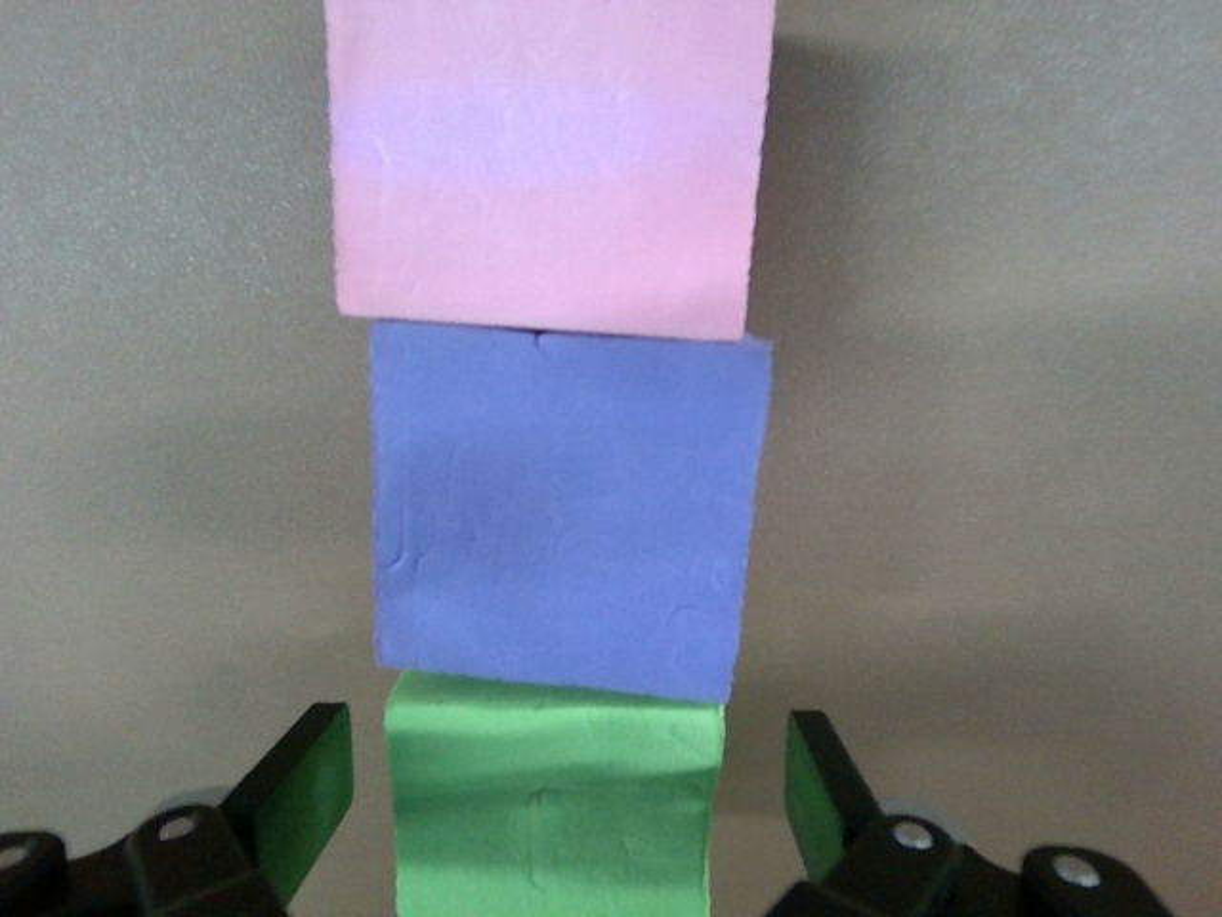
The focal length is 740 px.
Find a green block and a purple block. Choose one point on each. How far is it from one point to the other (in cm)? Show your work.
Green block: pixel (548, 801), depth ≈ 12.9 cm
Purple block: pixel (566, 476), depth ≈ 11.3 cm
Gap in the image plane ≈ 5.7 cm
Depth gap = 12.9 - 11.3 = 1.6 cm
Distance = √(gap in the image plane² + depth gap²) = √(5.7² + 1.6²) = 5.9 cm
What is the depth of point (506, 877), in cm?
13.3
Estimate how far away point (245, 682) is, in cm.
19.3
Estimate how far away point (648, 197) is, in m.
0.101
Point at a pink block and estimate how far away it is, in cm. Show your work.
Location: (545, 161)
Edge pixels: (333, 170), (758, 170)
Span in the image = 758 - 333 = 425 px
Real span ≈ 5.9 cm
Distance = focal length · real span / span in the image = 740 · 5.9 / 425 = 10.3 cm
